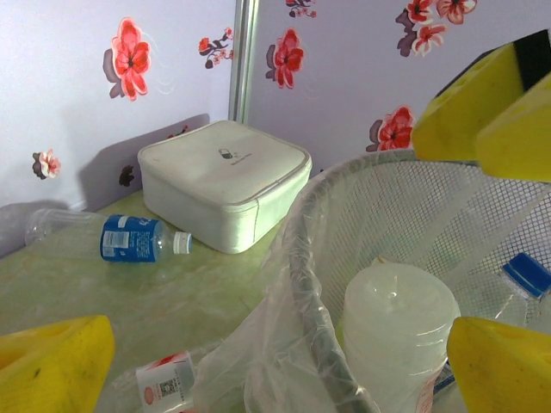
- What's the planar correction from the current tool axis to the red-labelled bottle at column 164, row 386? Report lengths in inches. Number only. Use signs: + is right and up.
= (-4.0, -8.3)
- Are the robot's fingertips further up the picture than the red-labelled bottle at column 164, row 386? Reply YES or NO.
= YES
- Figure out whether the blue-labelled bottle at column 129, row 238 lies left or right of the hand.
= left
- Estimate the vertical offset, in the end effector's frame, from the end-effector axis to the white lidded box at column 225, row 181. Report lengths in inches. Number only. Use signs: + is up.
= -5.8
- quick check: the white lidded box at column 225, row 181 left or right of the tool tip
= left
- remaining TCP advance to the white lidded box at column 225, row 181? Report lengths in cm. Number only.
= 40.4
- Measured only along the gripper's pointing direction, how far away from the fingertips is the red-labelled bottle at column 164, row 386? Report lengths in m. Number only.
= 0.109
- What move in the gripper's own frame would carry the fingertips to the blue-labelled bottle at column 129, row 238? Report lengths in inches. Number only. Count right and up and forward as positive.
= (-7.9, -7.2, 11.7)
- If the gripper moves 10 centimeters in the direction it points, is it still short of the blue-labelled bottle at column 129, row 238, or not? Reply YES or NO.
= YES
